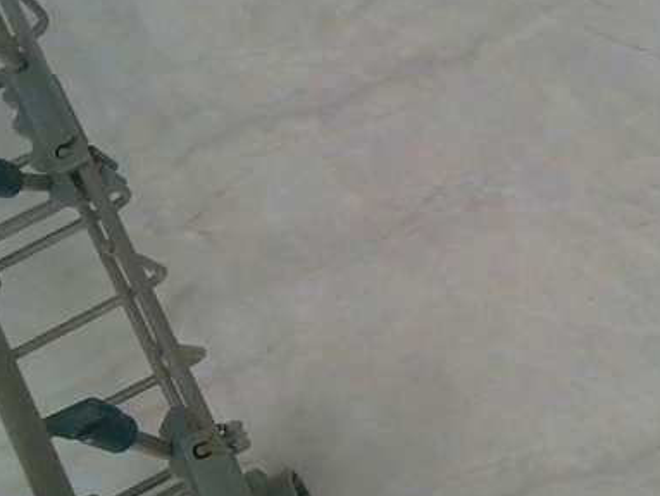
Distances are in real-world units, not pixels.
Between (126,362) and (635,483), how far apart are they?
0.631ft

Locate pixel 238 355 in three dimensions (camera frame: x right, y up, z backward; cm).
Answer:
(-3.4, -4.0, -25.5)

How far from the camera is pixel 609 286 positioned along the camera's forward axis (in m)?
0.244

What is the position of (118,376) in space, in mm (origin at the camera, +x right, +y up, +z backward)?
(-79, -48, -259)

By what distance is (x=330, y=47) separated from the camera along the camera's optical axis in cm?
27.6

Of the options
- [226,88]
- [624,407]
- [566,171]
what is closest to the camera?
[624,407]

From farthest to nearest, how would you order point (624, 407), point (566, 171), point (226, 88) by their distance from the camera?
point (226, 88)
point (566, 171)
point (624, 407)

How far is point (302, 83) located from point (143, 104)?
0.063 metres

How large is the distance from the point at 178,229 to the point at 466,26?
0.454 feet

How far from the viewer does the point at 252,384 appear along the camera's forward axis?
252 millimetres

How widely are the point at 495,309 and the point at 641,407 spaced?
64mm

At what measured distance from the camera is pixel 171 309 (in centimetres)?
26.1

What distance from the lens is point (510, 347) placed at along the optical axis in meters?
0.244

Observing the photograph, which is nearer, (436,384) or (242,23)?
(436,384)

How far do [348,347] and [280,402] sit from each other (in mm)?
32

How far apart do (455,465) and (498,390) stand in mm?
32

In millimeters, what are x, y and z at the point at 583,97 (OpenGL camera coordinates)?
(99, 59, -260)

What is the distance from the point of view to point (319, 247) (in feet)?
0.852

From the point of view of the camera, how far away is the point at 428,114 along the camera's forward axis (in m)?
0.266

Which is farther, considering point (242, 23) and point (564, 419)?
point (242, 23)

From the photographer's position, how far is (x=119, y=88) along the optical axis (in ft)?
0.923

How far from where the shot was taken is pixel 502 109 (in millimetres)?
263

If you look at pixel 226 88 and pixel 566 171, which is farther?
pixel 226 88
